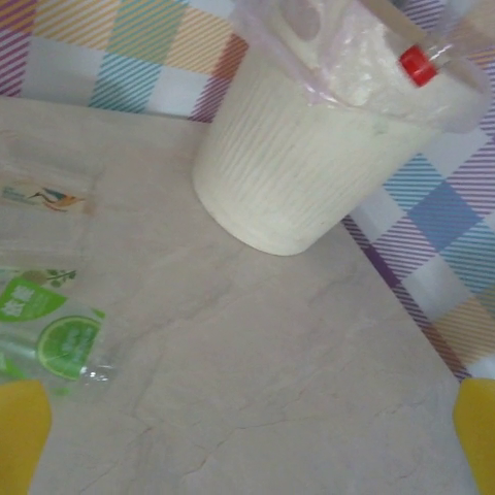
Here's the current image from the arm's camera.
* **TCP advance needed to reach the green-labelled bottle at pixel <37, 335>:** 15.3 centimetres
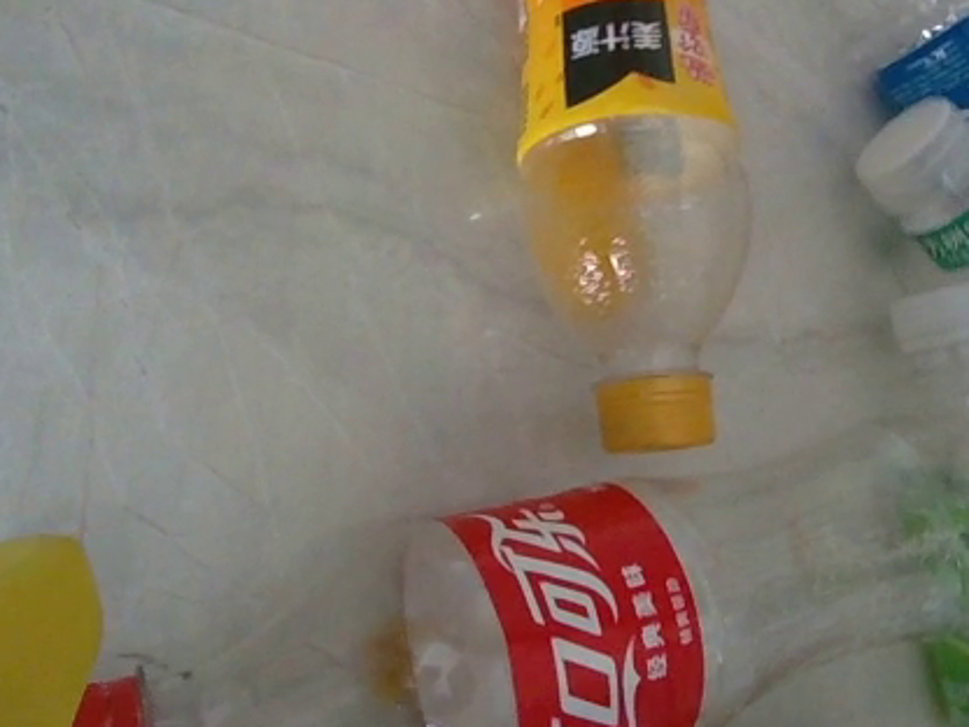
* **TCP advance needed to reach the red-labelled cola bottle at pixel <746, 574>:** 8.9 centimetres
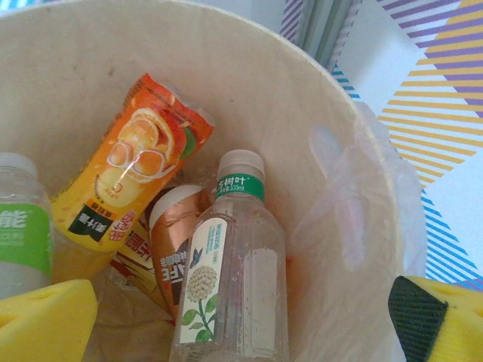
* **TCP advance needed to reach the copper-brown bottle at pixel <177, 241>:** 10.7 centimetres
